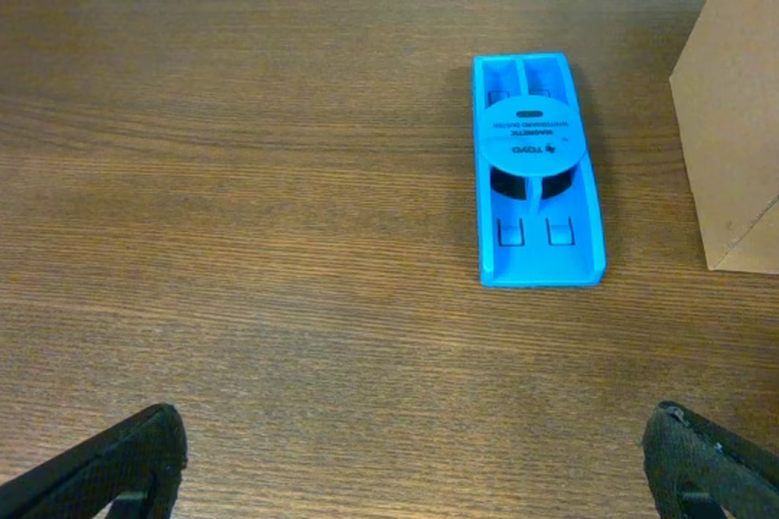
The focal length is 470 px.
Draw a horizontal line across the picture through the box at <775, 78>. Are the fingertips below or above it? below
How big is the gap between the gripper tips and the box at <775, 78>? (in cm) 18.4 cm
